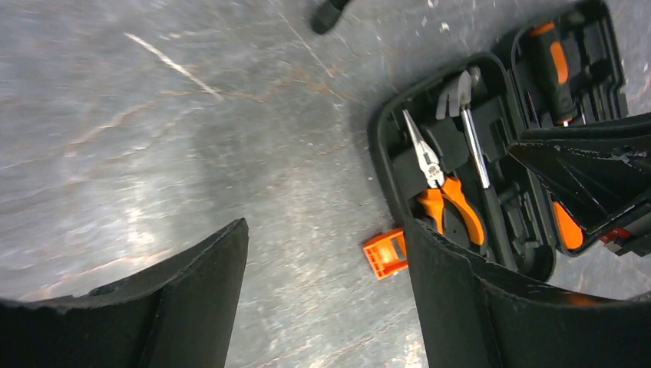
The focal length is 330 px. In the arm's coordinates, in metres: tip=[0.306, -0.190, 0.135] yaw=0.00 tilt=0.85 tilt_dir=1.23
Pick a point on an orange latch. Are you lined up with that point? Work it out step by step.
Orange latch: pixel (383, 247)
Spot straight below the gripper: (271, 194)
Gap right in the picture ≈ 0.099 m
Gap up in the picture ≈ -0.051 m
Picture right, in the arm's axes = (cos(yaw), sin(yaw)) = (cos(0.00), sin(0.00)) = (1.000, 0.000)
Picture up, in the arm's axes = (-sin(yaw), cos(yaw)) = (0.000, 1.000)
Move = gap right × picture right + gap up × picture up = 0.099 × (1.000, 0.000) + (-0.051) × (0.000, 1.000) = (0.099, -0.051) m
Target = tip + move = (0.306, -0.190) + (0.099, -0.051) = (0.405, -0.241) m
Distance to move = √(0.099² + (-0.051)²) = 0.111 m
Lined up (within 0.02 m)? 0.111 ≥ 0.02, so no
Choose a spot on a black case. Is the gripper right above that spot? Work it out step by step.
Black case: pixel (500, 105)
Spot straight below the gripper: (271, 194)
Gap right in the picture ≈ 0.204 m
Gap up in the picture ≈ 0.078 m
Picture right, in the arm's axes = (cos(yaw), sin(yaw)) = (cos(0.00), sin(0.00)) = (1.000, 0.000)
Picture up, in the arm's axes = (-sin(yaw), cos(yaw)) = (0.000, 1.000)
Move = gap right × picture right + gap up × picture up = 0.204 × (1.000, 0.000) + 0.078 × (0.000, 1.000) = (0.204, 0.078) m
Target = tip + move = (0.306, -0.190) + (0.204, 0.078) = (0.510, -0.112) m
Distance to move = √(0.204² + 0.078²) = 0.218 m
Lined up (within 0.02 m)? 0.218 ≥ 0.02, so no
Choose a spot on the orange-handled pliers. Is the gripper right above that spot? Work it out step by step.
Orange-handled pliers: pixel (444, 189)
Spot straight below the gripper: (271, 194)
Gap right in the picture ≈ 0.146 m
Gap up in the picture ≈ 0.002 m
Picture right, in the arm's axes = (cos(yaw), sin(yaw)) = (cos(0.00), sin(0.00)) = (1.000, 0.000)
Picture up, in the arm's axes = (-sin(yaw), cos(yaw)) = (0.000, 1.000)
Move = gap right × picture right + gap up × picture up = 0.146 × (1.000, 0.000) + 0.002 × (0.000, 1.000) = (0.146, 0.002) m
Target = tip + move = (0.306, -0.190) + (0.146, 0.002) = (0.452, -0.188) m
Distance to move = √(0.146² + 0.002²) = 0.146 m
Lined up (within 0.02 m)? 0.146 ≥ 0.02, so no
